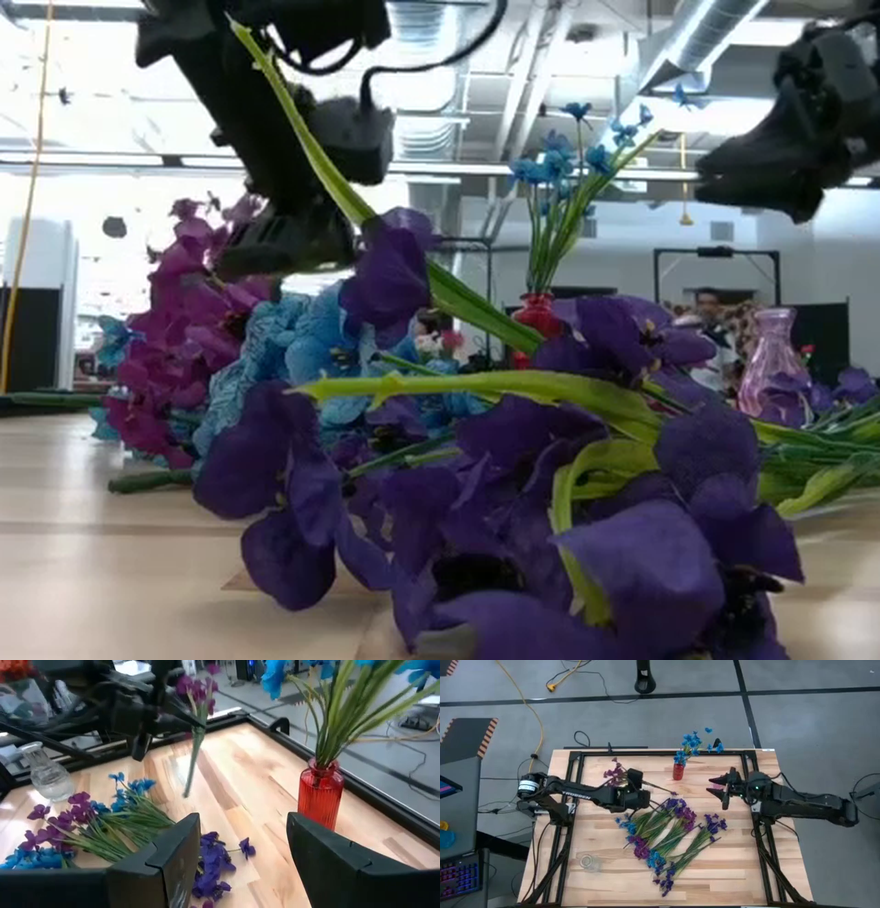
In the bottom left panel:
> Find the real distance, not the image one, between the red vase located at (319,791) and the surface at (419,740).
Approx. 3.028 m
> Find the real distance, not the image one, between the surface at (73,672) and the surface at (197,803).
Approx. 0.280 m
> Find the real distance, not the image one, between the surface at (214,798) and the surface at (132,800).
Approx. 0.161 m
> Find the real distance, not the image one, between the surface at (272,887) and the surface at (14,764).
Approx. 0.912 m
